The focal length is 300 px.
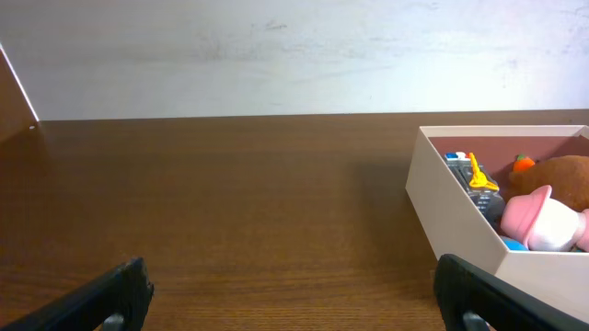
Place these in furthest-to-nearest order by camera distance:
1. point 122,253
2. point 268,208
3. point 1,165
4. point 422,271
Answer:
1. point 1,165
2. point 268,208
3. point 122,253
4. point 422,271

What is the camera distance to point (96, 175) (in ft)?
1.47

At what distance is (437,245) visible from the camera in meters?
0.31

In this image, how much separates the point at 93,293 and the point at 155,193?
0.37 meters

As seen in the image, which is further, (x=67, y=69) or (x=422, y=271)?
(x=67, y=69)

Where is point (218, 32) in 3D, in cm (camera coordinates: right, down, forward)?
(-14.1, -24.3, 54.0)

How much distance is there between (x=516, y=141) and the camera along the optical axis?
35.5 cm

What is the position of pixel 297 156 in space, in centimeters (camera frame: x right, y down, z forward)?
(0.3, -1.6, 48.2)

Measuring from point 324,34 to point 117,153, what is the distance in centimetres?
41.8

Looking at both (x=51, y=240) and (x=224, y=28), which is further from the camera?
(x=224, y=28)

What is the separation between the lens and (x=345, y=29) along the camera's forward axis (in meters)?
0.54

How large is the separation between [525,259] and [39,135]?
2.496ft

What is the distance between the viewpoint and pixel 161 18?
52.8cm

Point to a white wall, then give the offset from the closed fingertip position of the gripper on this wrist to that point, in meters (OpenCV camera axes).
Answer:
(276, 55), offset (-0.036, -0.243, 0.466)

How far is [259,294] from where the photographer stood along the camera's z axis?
275 mm

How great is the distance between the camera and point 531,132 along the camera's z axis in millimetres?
350

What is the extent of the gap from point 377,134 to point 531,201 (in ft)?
0.98

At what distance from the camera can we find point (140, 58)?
565 millimetres
